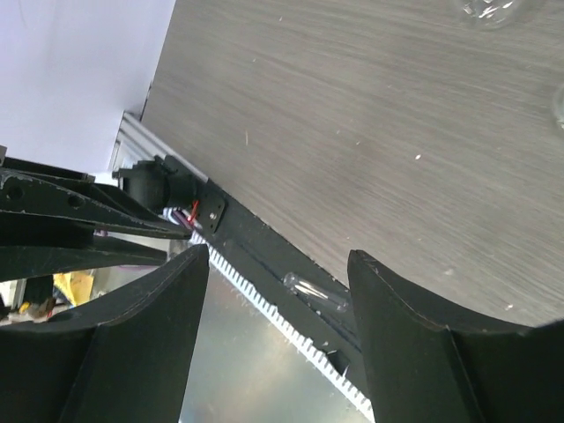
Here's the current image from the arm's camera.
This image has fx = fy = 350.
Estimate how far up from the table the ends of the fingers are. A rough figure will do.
30 centimeters
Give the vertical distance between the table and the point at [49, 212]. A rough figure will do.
34 centimeters
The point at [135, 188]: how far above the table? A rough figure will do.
13 centimeters
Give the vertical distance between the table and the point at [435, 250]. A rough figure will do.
0 centimeters
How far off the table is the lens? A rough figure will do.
42 centimeters
